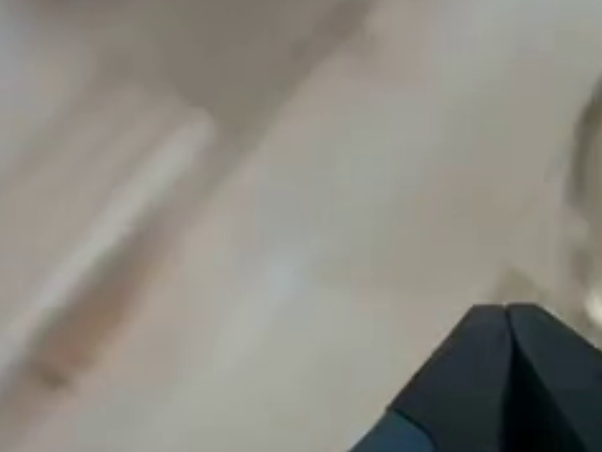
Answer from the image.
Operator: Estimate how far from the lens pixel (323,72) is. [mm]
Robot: 260 mm
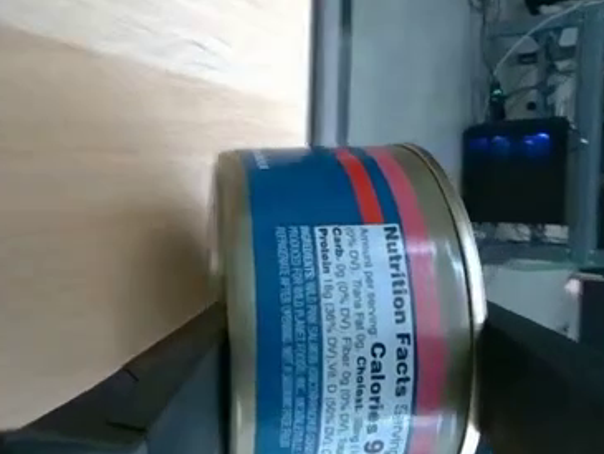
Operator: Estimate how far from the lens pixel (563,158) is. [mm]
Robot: 2315 mm
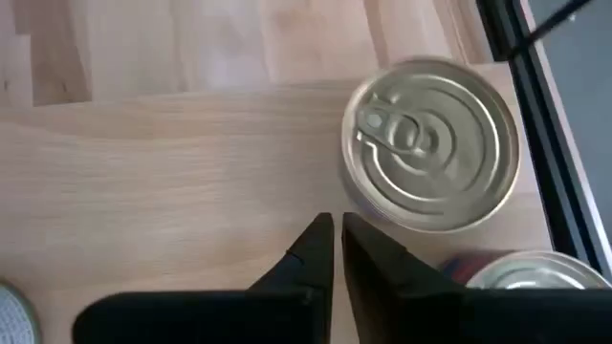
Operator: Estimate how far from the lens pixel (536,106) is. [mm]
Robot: 227 mm
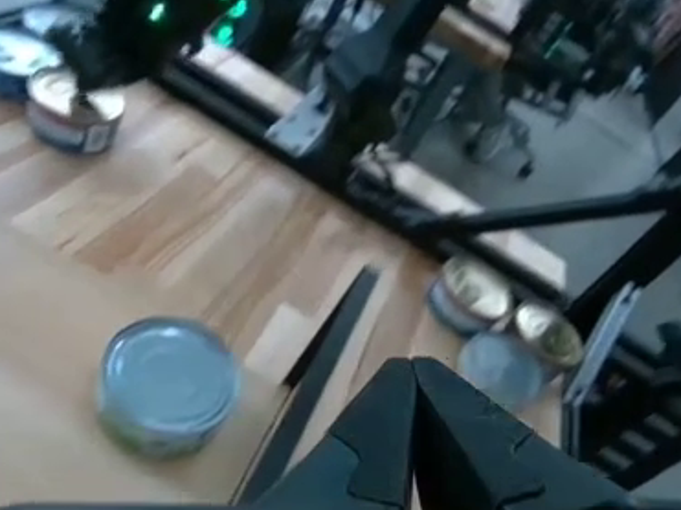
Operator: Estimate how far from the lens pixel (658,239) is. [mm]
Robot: 621 mm
